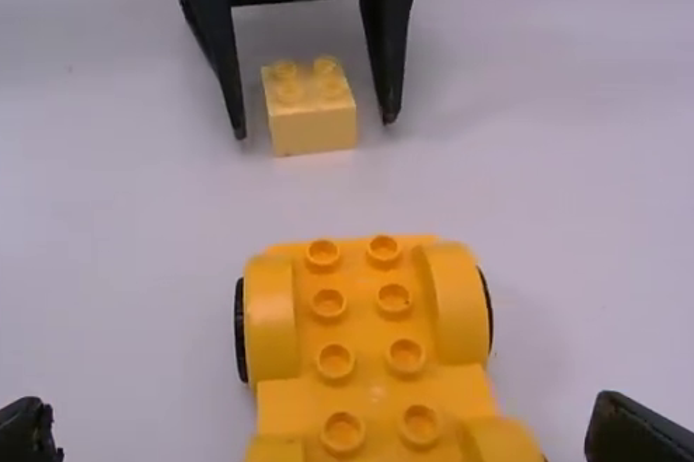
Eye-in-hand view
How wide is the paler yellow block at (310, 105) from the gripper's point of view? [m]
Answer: Looks like 0.032 meters.
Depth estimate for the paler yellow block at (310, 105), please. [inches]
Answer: It's roughly 7.8 inches from the lens.
